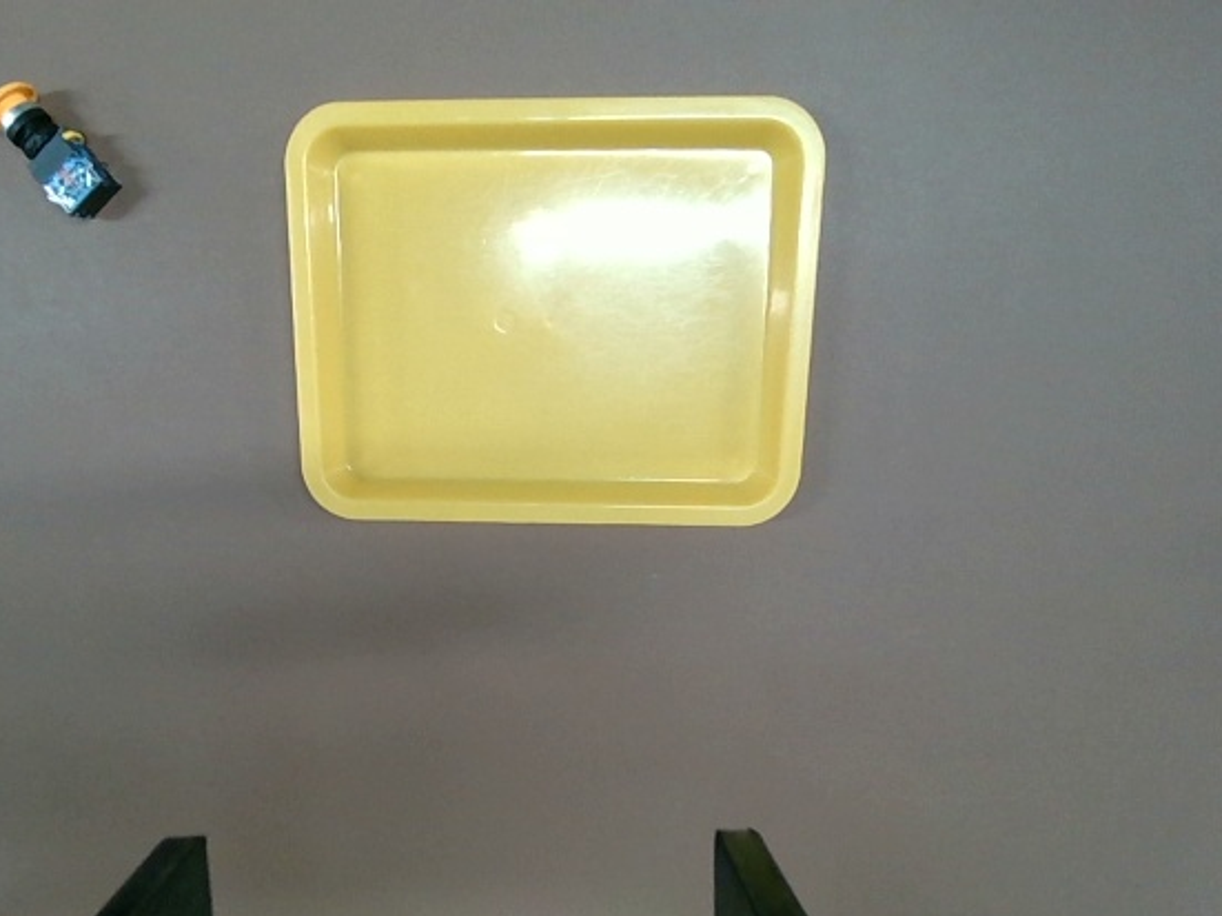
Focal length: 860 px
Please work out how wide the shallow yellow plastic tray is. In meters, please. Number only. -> 0.33
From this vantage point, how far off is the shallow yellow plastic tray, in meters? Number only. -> 0.57
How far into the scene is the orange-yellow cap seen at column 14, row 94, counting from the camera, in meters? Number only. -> 0.54
